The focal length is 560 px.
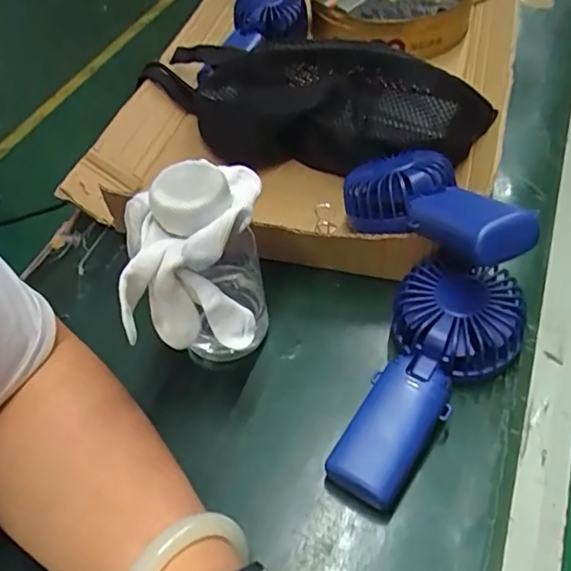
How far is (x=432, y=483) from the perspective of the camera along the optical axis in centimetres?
34.5

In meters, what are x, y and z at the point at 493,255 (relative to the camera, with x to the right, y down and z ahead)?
(0.122, -0.018, 0.327)

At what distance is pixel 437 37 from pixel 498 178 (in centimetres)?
19.4

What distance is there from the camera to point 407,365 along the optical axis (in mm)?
365

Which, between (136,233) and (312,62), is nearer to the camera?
(136,233)

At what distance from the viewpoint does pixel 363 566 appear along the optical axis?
1.038ft

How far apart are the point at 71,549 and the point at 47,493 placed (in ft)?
0.103

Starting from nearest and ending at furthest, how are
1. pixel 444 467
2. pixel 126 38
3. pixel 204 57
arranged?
pixel 444 467 → pixel 204 57 → pixel 126 38

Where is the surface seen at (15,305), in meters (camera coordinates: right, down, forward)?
(-0.149, 0.011, 0.308)

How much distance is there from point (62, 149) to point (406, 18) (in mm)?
1555

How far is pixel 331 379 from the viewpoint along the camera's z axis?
0.396m

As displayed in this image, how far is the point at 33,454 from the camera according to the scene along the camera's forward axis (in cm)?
30.3

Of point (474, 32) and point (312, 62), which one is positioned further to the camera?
point (474, 32)

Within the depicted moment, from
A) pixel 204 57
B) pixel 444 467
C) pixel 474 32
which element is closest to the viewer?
pixel 444 467

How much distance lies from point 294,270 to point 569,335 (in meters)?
0.210

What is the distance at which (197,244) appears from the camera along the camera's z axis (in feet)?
0.979

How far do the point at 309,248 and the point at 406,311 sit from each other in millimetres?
92

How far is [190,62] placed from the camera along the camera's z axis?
22.36 inches

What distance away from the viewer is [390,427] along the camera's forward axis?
1.099 ft

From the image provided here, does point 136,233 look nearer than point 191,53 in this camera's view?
Yes

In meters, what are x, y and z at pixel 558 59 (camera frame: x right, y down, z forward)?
(0.307, -0.254, 0.627)

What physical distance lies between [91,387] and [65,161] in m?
1.714

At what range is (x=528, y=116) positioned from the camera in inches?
22.14
